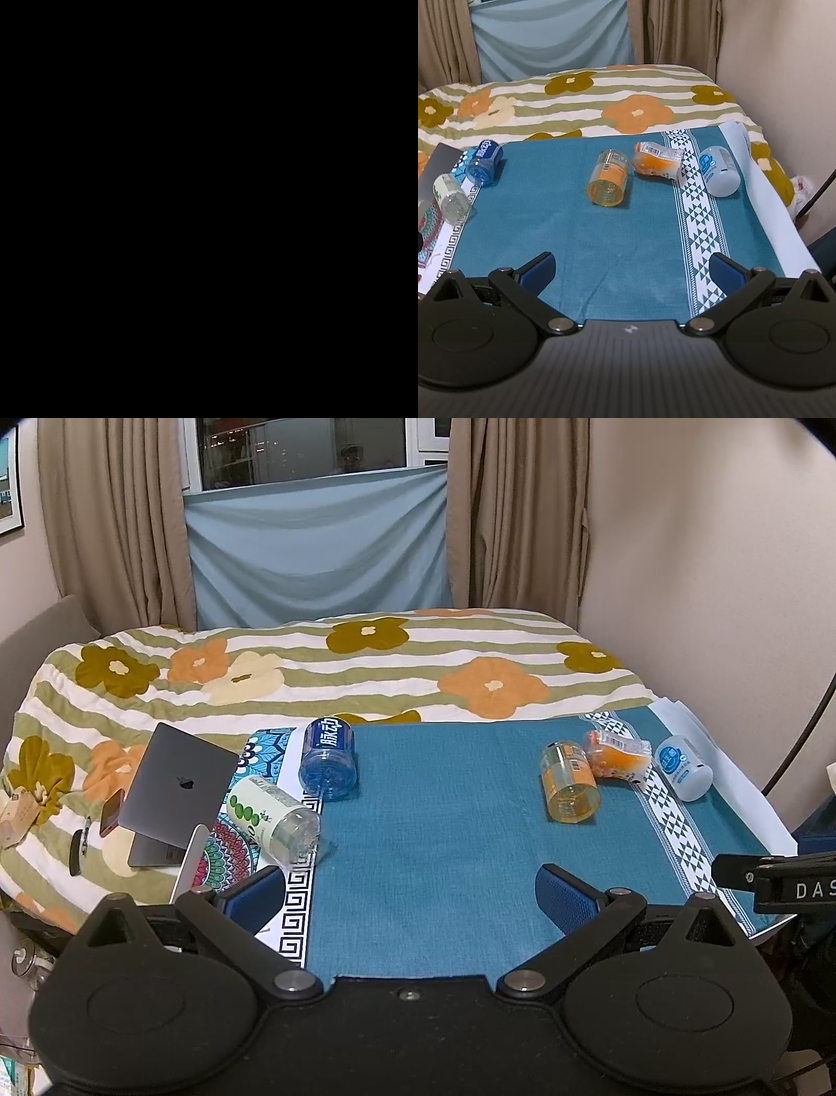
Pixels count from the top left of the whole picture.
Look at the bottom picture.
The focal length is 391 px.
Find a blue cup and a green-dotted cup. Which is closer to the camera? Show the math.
Blue cup: at (328, 760), depth ≈ 42.1 cm
Green-dotted cup: at (272, 822), depth ≈ 35.0 cm
Depths: 35.0 < 42.1
Closer to the camera: green-dotted cup
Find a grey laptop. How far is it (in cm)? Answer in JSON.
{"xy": [181, 783], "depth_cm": 65.8}
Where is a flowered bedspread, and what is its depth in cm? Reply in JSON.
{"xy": [366, 664], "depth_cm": 107.1}
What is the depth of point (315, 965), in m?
0.306
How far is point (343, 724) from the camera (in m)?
0.467
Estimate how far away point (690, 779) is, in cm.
39.9
